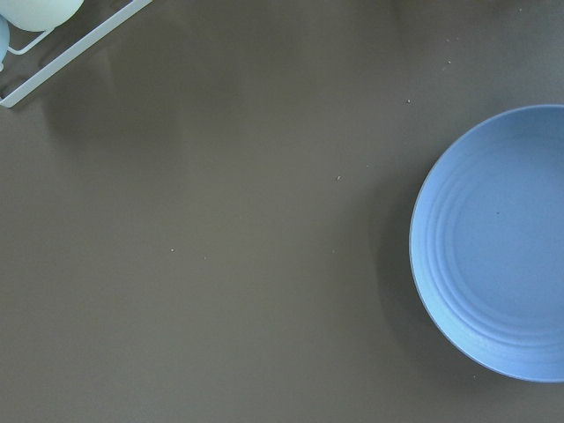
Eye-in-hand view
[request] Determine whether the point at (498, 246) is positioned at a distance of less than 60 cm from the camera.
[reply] yes
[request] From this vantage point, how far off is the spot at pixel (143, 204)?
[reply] It's about 36.8 cm away.
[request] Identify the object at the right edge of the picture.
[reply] It is a round, shallow dish, like a plate or bowl.
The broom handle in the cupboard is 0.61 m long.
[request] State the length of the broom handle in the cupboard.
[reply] 0.61 m.
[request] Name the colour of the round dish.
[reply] Light blue.
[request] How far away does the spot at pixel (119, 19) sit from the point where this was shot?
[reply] Depth: 36.4 cm.
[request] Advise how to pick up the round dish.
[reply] Grip it by the rim and keep it level as you lift it.
